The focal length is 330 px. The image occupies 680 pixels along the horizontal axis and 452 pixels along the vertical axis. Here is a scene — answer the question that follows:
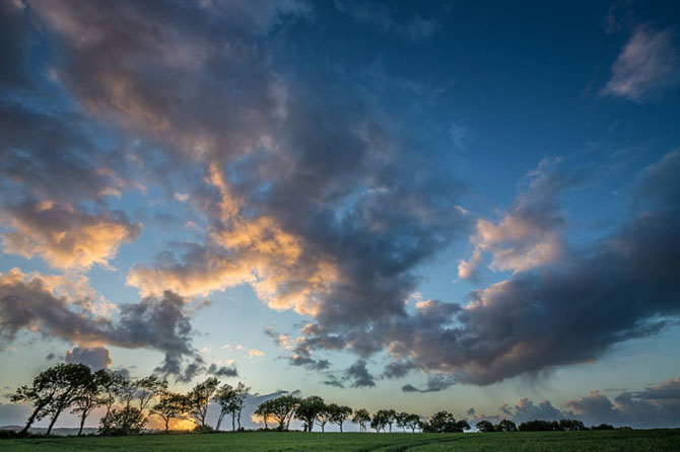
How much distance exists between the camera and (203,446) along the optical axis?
61.8m

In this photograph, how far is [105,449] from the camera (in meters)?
59.1

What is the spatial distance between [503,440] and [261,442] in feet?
167

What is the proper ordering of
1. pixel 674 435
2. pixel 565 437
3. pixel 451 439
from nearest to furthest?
pixel 674 435, pixel 565 437, pixel 451 439

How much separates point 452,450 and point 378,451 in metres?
10.7

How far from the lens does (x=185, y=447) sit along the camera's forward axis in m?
60.2

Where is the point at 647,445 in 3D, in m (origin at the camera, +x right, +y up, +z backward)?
(35.05, -25.08, -37.38)

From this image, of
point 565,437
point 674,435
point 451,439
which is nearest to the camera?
point 674,435

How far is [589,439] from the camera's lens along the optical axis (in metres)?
52.6

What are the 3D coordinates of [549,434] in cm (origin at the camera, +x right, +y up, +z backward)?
(4725, -4702, -7381)

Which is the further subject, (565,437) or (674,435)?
(565,437)

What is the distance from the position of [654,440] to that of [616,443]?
14.0 ft

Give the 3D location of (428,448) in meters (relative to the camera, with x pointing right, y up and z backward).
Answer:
(13.56, -34.02, -50.00)

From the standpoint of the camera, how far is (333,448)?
54000mm

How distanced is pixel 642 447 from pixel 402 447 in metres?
31.8

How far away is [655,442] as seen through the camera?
1543 inches

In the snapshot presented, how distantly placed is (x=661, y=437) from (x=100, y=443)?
105666 millimetres

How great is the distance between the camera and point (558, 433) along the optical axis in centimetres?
7544

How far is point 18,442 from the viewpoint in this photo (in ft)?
246

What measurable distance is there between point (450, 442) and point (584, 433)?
33563mm

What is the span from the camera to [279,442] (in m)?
72.9
